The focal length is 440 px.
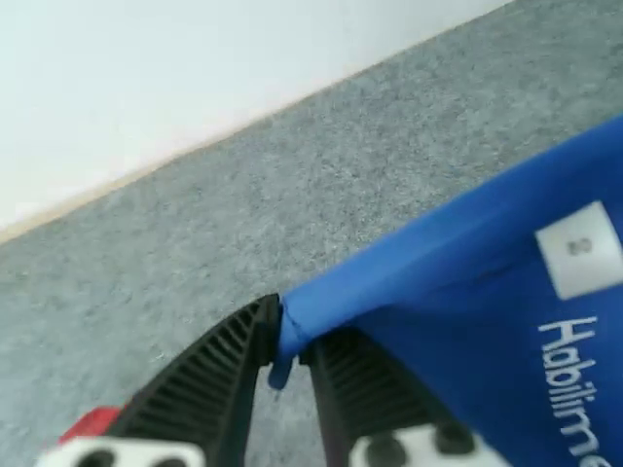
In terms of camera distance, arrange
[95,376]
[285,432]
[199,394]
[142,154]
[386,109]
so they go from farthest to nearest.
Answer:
[142,154]
[386,109]
[95,376]
[285,432]
[199,394]

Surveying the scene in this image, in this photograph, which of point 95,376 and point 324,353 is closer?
point 324,353

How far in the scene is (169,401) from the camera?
0.089m

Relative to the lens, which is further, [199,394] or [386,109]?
[386,109]

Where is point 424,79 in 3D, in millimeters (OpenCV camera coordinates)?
(94, -127, 360)

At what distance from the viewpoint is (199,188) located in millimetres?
386

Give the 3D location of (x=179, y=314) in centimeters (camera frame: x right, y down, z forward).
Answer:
(-9.7, 5.9, 32.6)

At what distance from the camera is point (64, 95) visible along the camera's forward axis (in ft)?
1.216

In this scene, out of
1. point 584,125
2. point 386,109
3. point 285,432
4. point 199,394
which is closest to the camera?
point 199,394

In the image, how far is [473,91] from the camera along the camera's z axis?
13.25 inches

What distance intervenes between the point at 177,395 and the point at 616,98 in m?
0.332

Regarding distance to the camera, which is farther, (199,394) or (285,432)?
(285,432)

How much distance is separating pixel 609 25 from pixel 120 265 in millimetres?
426

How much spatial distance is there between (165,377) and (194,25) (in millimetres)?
326

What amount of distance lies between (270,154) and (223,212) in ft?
0.213

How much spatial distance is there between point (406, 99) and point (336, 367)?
0.298 meters

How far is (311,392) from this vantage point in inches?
10.38

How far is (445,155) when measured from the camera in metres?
0.317

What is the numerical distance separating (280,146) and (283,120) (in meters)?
0.031

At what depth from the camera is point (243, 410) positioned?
0.098 metres

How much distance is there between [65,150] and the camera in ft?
1.336

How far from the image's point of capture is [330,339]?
0.114 metres

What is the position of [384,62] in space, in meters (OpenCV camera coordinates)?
(0.065, -0.151, 0.386)
